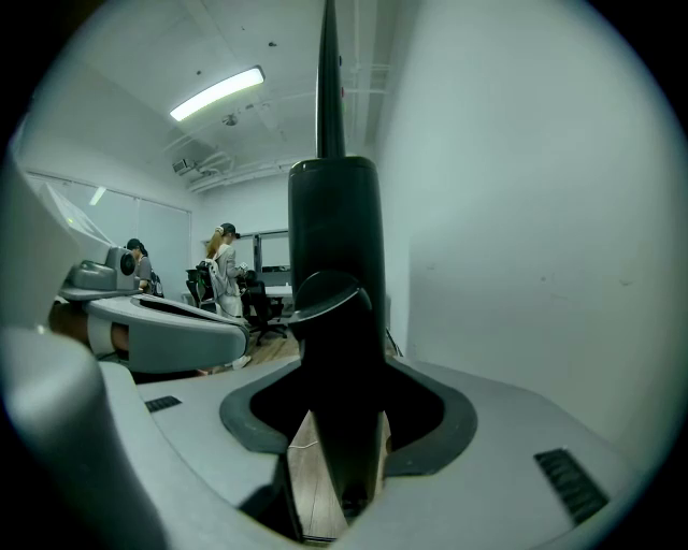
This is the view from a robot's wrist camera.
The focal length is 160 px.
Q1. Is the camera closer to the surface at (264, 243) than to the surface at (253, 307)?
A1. No

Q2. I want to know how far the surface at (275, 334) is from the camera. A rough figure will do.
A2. 2.4 m

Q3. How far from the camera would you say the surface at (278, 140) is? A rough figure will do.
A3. 2.4 m

